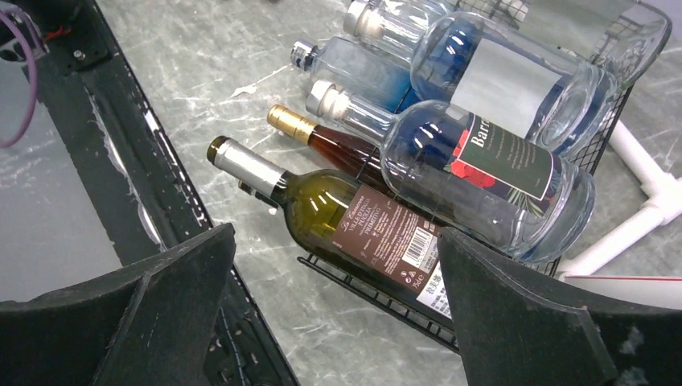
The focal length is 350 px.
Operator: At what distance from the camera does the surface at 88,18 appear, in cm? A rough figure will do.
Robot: 50 cm.
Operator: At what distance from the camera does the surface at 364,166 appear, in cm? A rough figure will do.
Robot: 34 cm.
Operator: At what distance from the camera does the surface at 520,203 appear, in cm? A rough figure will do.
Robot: 26 cm.
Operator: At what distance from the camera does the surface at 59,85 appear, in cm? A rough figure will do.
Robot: 48 cm.
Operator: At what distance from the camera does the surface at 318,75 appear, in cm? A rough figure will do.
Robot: 41 cm.
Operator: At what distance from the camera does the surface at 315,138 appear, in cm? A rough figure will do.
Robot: 42 cm.
